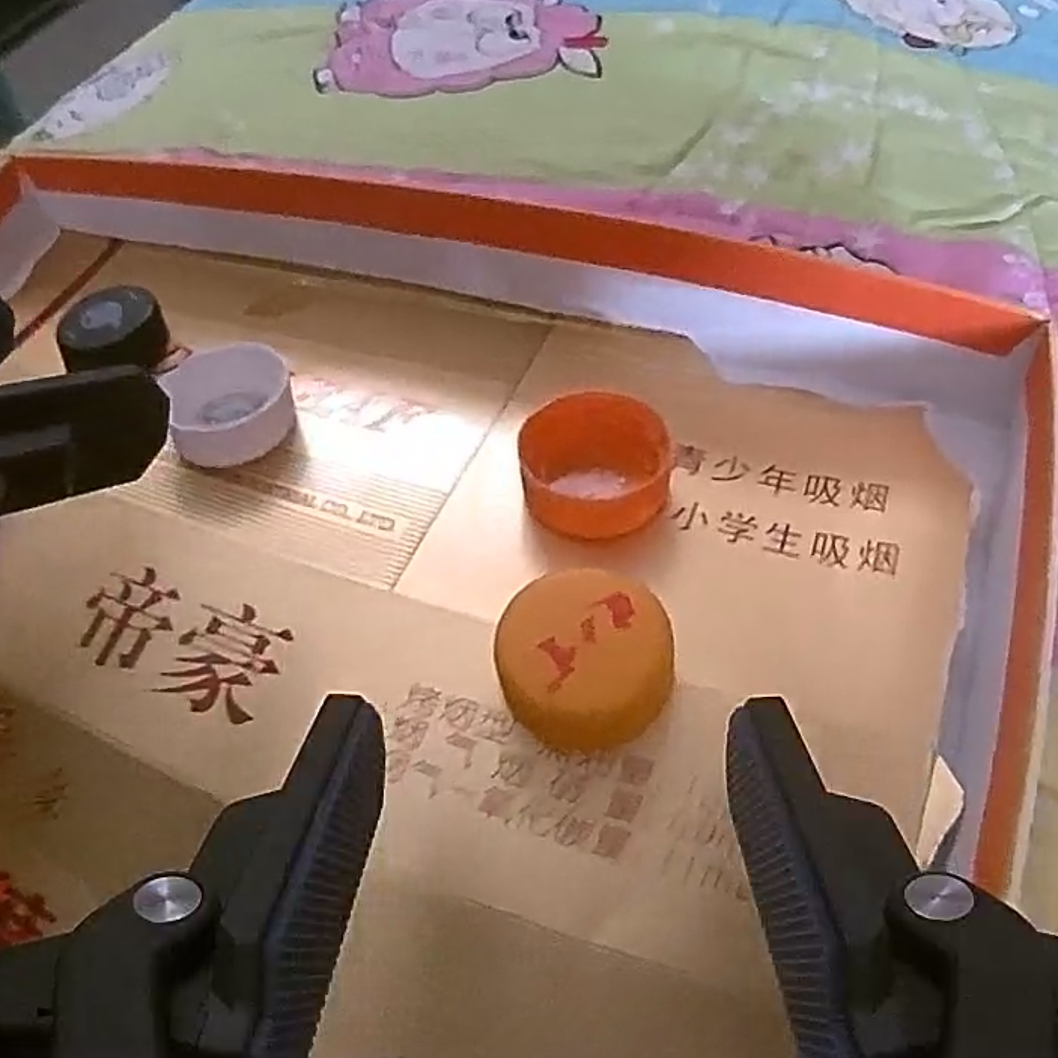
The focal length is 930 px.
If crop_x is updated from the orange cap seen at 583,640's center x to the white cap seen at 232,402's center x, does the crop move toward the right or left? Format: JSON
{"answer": "left"}
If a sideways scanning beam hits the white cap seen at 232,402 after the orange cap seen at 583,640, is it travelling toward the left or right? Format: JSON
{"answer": "left"}
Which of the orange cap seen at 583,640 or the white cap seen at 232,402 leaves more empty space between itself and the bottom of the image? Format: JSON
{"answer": "the white cap"}
